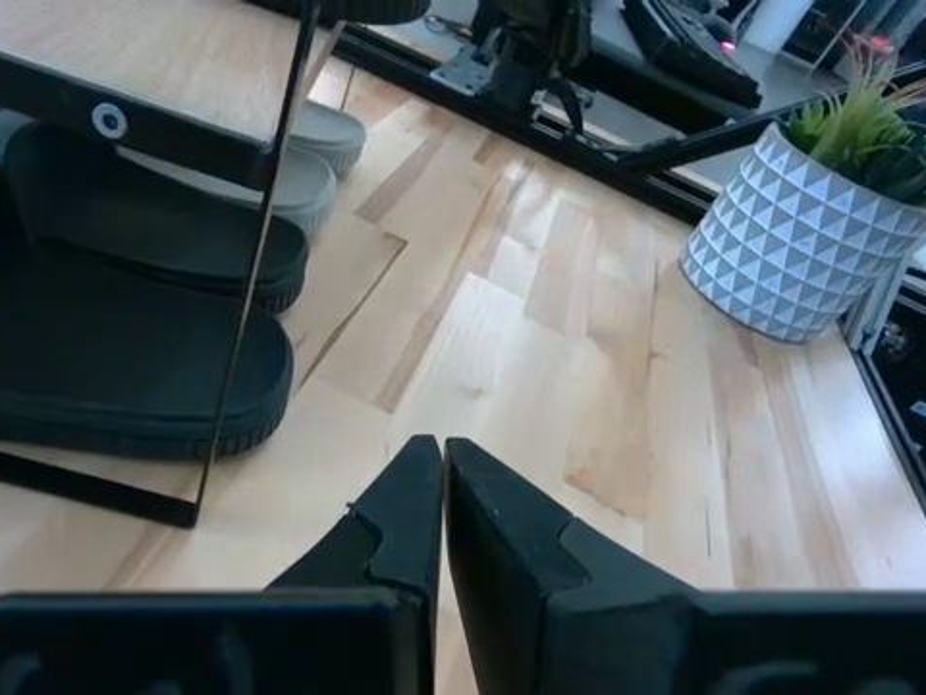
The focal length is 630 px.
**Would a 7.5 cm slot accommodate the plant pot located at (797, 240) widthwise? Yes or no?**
No

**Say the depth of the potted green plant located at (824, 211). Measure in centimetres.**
Approximately 46.3 cm.

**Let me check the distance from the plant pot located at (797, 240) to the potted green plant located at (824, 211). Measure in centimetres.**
2.8 cm or so.

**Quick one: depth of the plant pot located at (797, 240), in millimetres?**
Approximately 482 mm.

